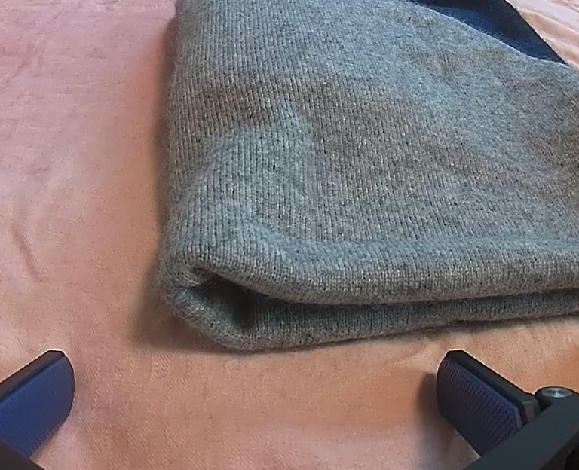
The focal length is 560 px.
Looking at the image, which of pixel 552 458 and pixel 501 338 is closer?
pixel 552 458

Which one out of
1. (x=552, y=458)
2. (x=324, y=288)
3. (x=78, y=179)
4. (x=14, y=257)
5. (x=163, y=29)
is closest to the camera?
(x=552, y=458)

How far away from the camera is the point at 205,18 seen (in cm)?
23.4

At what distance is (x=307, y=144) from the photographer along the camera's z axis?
0.178m

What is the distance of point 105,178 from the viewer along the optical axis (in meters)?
0.206

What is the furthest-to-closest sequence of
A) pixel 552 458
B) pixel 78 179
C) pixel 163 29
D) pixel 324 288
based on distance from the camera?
pixel 163 29
pixel 78 179
pixel 324 288
pixel 552 458

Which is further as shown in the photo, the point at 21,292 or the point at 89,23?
the point at 89,23

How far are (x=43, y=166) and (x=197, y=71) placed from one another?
0.238ft

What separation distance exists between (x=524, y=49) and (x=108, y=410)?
10.07 inches

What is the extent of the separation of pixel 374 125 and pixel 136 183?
0.089 metres

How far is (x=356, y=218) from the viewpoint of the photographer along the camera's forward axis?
0.540 feet

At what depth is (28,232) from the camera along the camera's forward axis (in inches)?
7.03

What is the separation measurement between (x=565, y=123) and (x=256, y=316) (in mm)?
150

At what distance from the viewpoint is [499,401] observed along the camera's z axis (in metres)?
0.106

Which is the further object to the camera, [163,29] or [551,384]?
[163,29]

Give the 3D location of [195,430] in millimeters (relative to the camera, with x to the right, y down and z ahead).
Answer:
(-23, 49, 133)

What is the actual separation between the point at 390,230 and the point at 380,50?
0.095m

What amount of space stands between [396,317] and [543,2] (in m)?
0.463

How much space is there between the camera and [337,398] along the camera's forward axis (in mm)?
143

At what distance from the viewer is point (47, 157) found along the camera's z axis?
214 millimetres

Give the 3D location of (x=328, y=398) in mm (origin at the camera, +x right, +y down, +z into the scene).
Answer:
(10, 43, 143)

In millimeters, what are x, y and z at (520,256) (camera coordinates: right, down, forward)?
(68, 7, 156)

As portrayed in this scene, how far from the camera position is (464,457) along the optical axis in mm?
132
